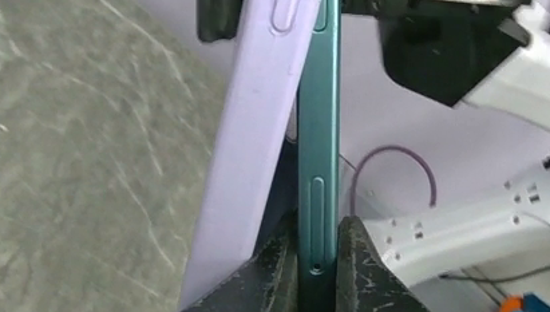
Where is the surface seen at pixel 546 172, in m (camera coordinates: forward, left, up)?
(0.454, -0.225, -0.013)

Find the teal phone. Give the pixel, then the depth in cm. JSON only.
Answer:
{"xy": [317, 99], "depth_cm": 10.8}

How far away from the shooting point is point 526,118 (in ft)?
1.103

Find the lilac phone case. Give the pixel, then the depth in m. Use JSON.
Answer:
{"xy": [245, 139], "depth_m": 0.108}

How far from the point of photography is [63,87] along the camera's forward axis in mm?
608

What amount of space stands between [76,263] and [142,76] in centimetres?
24.2

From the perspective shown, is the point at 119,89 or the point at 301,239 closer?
the point at 301,239

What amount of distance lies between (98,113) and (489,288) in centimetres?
69.2

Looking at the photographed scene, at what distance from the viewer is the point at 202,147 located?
69.5 centimetres

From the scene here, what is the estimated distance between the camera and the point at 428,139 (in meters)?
0.796

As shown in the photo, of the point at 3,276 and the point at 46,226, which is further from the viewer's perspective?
the point at 46,226

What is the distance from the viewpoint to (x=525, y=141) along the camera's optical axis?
0.747 metres

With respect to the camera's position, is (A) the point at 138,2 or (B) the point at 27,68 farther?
(A) the point at 138,2

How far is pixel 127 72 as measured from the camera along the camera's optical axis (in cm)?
67.4

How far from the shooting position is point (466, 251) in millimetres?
480

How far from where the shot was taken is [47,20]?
0.636 meters

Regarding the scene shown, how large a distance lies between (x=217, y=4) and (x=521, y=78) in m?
0.250

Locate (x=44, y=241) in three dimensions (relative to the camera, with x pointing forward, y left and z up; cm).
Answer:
(52.1, 19.4, -7.3)

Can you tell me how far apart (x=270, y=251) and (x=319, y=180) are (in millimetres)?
17
